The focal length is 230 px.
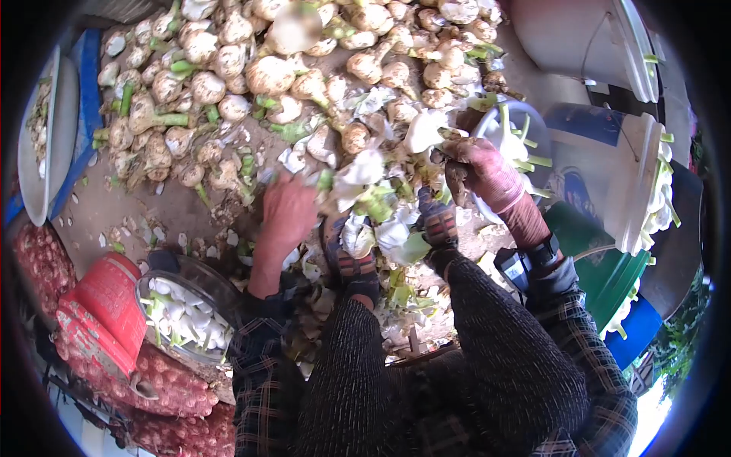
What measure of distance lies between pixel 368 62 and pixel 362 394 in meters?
0.389

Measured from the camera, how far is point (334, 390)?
0.163 meters

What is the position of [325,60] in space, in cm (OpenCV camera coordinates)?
(-5.8, -26.3, 29.0)

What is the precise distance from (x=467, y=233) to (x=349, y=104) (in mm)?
383

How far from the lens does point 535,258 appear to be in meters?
0.250

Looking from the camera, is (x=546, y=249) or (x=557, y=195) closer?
(x=546, y=249)

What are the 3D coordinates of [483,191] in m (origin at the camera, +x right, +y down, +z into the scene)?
(0.152, -0.048, 0.263)

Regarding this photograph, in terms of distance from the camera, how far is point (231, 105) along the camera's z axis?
252 mm

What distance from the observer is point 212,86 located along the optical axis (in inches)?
8.55

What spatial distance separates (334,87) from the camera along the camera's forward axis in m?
0.280

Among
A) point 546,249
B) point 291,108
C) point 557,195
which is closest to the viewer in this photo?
point 546,249

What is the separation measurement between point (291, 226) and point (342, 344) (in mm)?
149

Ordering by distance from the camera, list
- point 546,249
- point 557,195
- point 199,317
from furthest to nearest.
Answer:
point 557,195
point 199,317
point 546,249

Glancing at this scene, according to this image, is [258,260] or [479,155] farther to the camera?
[258,260]

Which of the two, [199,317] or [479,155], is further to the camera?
[199,317]

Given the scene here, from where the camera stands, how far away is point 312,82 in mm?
252

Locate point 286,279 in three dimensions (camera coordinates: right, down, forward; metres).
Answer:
(-0.112, 0.072, 0.323)

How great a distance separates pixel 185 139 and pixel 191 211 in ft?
0.503

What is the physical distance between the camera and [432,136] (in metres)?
0.260

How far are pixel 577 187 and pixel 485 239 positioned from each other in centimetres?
26.9

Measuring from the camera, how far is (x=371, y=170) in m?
0.326

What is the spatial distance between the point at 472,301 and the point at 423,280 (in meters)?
0.310

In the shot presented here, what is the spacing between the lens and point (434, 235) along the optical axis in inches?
16.15
